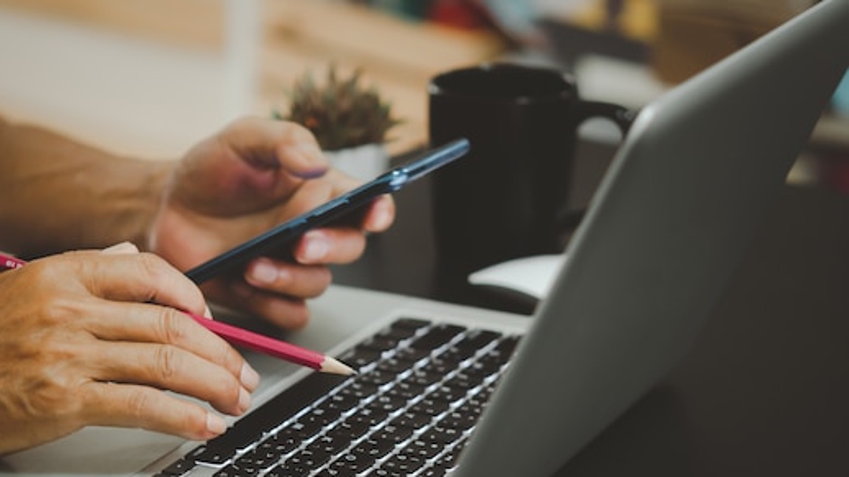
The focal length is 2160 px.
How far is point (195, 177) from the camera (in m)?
1.177
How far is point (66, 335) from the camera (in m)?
0.901
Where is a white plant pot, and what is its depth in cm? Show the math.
Location: (361, 161)
Opposite edges: (326, 156), (389, 161)
Size in the image = √((389 − 326)² + (161 − 156)²) = 63 px
True size ≈ 3.7 cm
Distance = focal length × true size / size in the image = 2160 × 3.7 / 63 = 126.9 cm
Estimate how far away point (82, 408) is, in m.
0.890
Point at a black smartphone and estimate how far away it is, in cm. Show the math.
Location: (328, 212)
Opposite edges: (190, 277), (466, 143)
Size in the image = √((466 − 190)² + (277 − 143)²) = 307 px
True size ≈ 14.1 cm
Distance = focal length × true size / size in the image = 2160 × 14.1 / 307 = 99.2 cm
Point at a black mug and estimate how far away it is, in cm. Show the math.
Location: (507, 161)
Opposite edges: (458, 281), (533, 66)
Size in the image = √((533 − 458)² + (281 − 66)²) = 228 px
True size ≈ 12.6 cm
Distance = focal length × true size / size in the image = 2160 × 12.6 / 228 = 119.4 cm
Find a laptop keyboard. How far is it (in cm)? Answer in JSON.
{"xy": [341, 440], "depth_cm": 92.5}
